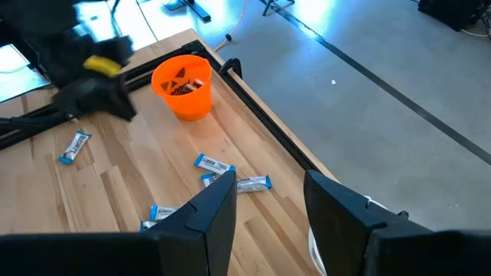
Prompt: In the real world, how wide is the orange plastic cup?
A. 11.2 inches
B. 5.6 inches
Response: B.

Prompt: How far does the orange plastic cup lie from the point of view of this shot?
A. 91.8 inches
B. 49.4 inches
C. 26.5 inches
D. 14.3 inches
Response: C.

